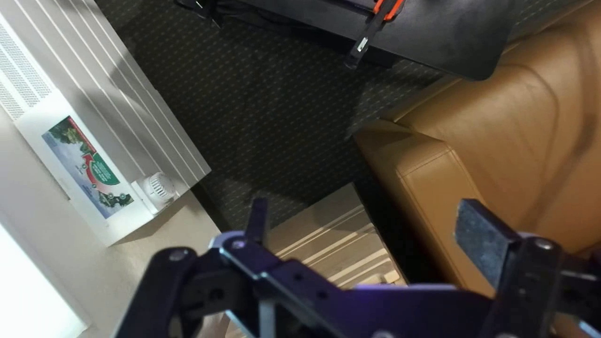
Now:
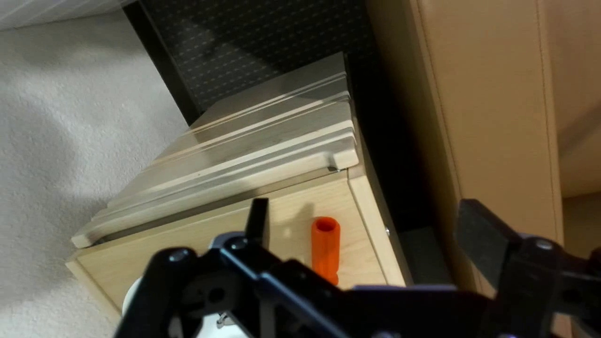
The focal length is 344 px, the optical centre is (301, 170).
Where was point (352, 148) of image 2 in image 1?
[394, 269]
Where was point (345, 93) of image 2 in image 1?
[371, 225]
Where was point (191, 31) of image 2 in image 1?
[232, 186]
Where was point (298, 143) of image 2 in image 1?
[356, 269]
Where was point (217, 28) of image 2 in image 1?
[252, 181]
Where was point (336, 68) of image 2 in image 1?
[354, 201]
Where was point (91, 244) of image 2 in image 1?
out of view
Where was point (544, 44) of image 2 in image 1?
[478, 198]
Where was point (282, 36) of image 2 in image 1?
[302, 178]
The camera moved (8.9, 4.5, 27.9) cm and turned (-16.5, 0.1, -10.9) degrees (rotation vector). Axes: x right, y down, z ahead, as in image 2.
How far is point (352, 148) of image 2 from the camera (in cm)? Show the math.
Match in image 1: (394, 269)
Lens distortion: small
Without the rotation = (394, 269) rotated by (16.5, -0.1, 10.9) degrees = (379, 183)
Parallax in y = 183 - 148 = 35 px
Pixels from centre = 183 - 170 = 13 px
Depth = (focal length * move down - pixels from centre * move ahead) / parallax = (344 * 4.5 - 13 * 27.9) / 35 = (1548 - 362.7) / 35 = 1185.3 / 35 = 33.9 cm
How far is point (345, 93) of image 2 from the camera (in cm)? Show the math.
Match in image 1: (371, 225)
Lens distortion: small
Without the rotation = (371, 225) rotated by (16.5, -0.1, 10.9) degrees = (368, 138)
Parallax in y = 138 - 93 = 45 px
Pixels from centre = 138 - 170 = -32 px
Depth = (focal length * move down - pixels from centre * move ahead) / parallax = (344 * 4.5 - (-32) * 27.9) / 45 = (1548 - (-892.8)) / 45 = 2440.8 / 45 = 54.2 cm
